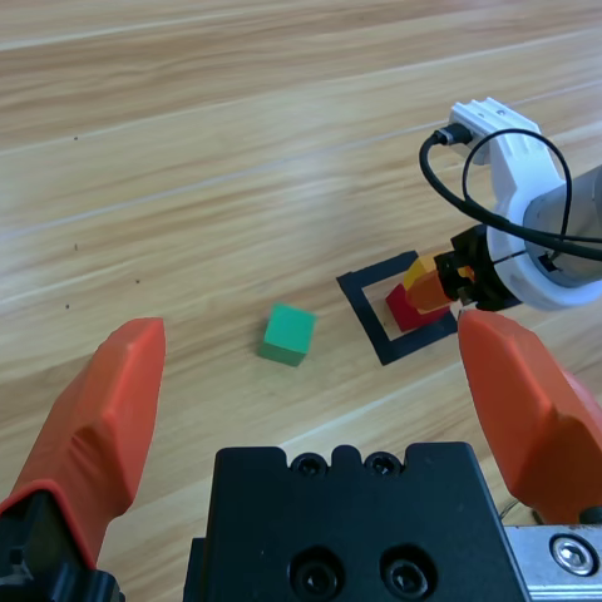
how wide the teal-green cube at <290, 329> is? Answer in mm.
Roughly 40 mm.

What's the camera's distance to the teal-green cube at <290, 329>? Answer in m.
Roughly 0.441 m.

